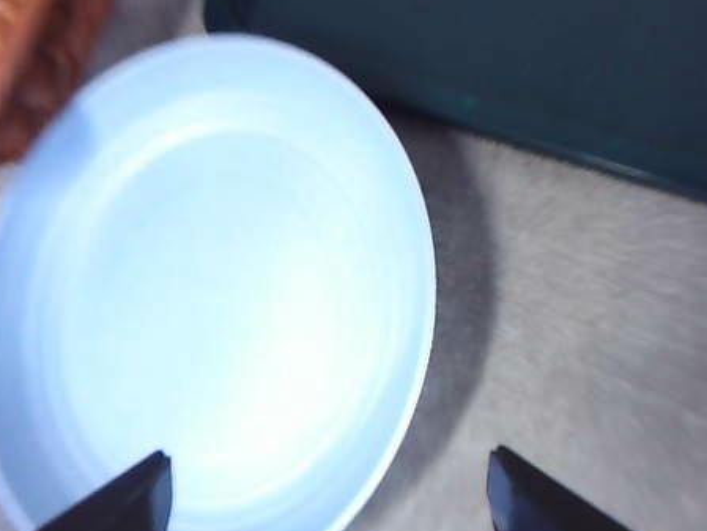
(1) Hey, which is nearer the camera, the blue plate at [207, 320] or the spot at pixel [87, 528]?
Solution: spot at pixel [87, 528]
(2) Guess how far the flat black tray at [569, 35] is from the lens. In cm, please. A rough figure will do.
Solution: 23
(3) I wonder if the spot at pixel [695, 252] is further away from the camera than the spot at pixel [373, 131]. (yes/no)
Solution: No
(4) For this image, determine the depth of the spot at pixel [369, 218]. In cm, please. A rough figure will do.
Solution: 25
